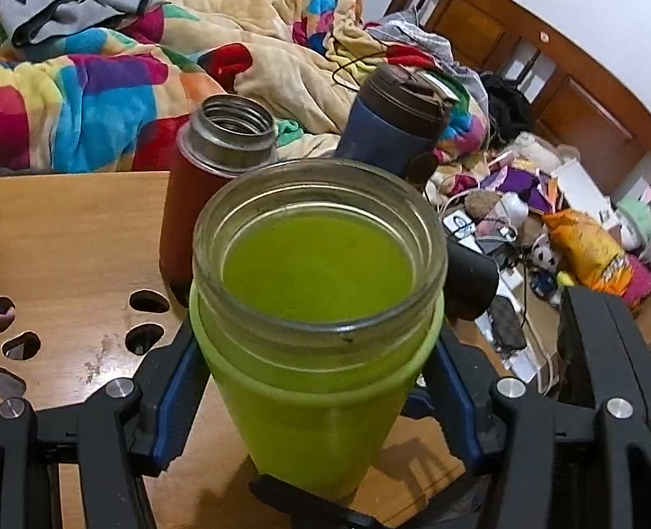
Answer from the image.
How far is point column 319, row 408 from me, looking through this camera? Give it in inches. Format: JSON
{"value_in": 3.6}
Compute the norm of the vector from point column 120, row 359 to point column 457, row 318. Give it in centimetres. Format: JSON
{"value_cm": 28.9}
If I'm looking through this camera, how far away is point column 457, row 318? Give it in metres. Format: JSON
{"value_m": 0.359}
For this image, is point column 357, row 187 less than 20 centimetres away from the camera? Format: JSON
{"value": true}
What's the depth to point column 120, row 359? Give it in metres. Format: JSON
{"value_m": 0.214}
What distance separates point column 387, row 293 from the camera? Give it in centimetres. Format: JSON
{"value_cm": 10.8}
